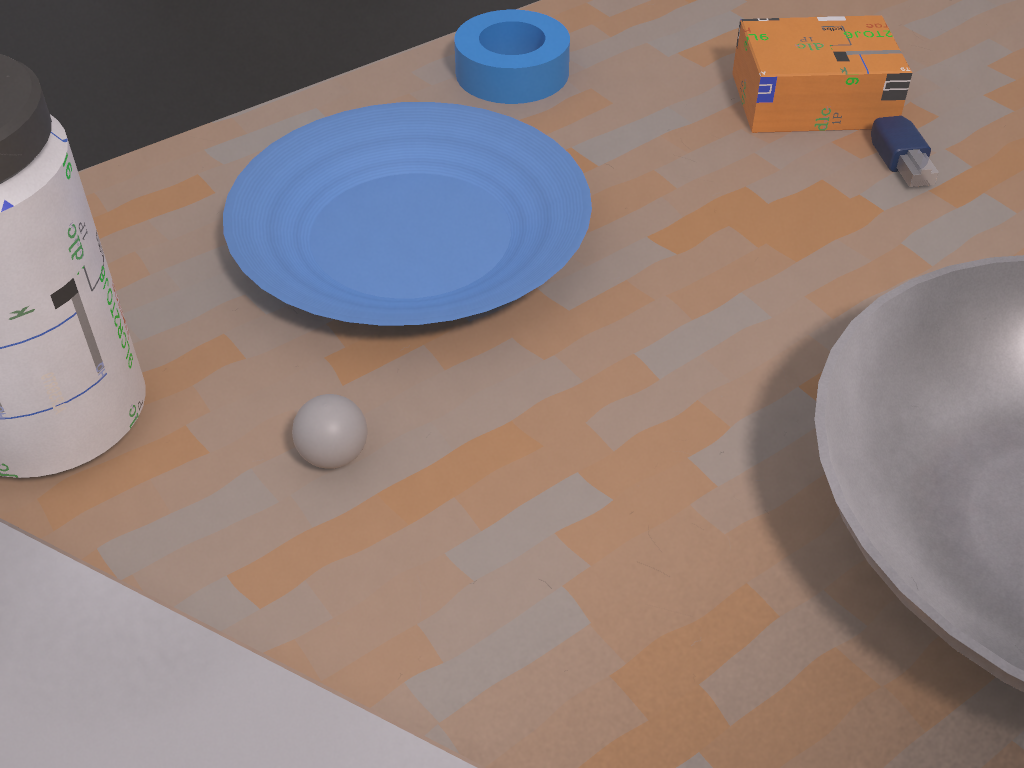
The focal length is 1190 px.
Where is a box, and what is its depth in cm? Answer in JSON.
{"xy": [819, 73], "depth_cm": 52.8}
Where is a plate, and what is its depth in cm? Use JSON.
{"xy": [407, 213], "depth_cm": 50.0}
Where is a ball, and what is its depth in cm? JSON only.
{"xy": [329, 431], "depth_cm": 39.0}
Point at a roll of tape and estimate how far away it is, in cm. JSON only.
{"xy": [512, 71], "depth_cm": 55.4}
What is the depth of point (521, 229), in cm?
48.9
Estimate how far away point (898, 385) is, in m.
0.407
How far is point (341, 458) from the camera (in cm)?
39.5
